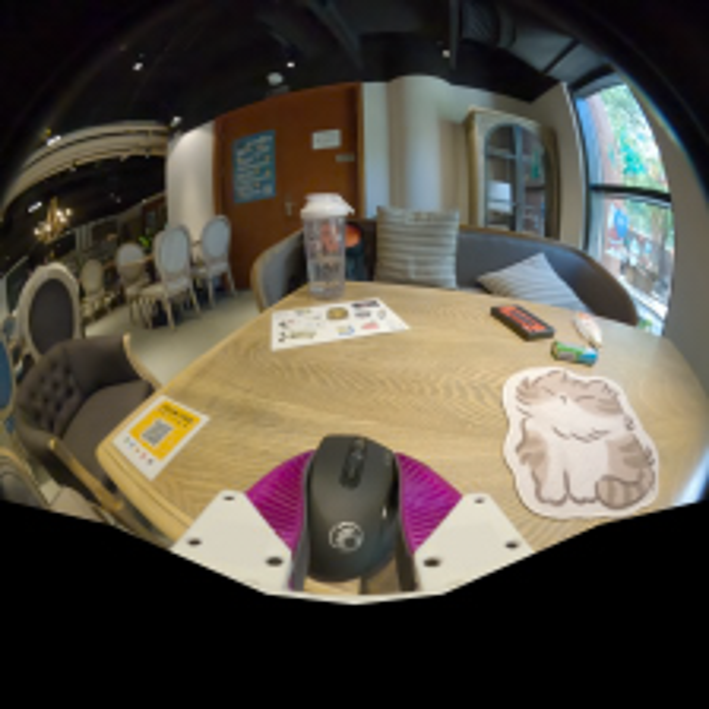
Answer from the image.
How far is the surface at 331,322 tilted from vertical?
Roughly 89°
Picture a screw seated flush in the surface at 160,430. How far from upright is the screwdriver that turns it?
Roughly 1°
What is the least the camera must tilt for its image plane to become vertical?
Roughly 30°
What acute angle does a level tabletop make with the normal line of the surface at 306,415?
Roughly 90°
